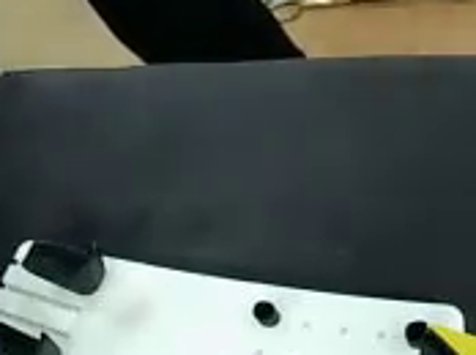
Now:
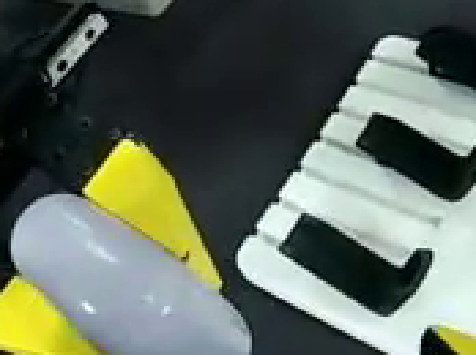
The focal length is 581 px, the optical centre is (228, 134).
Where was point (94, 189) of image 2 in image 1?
out of view
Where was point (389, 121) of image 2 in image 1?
out of view
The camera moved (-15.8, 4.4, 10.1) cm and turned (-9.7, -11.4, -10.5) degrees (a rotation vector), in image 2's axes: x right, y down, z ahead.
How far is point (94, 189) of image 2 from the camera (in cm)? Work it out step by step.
In image 1: out of view, so can't triangulate
Depth ≈ 14.1 cm
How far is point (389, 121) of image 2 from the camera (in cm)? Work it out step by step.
In image 1: out of view, so can't triangulate
Depth ≈ 25.2 cm
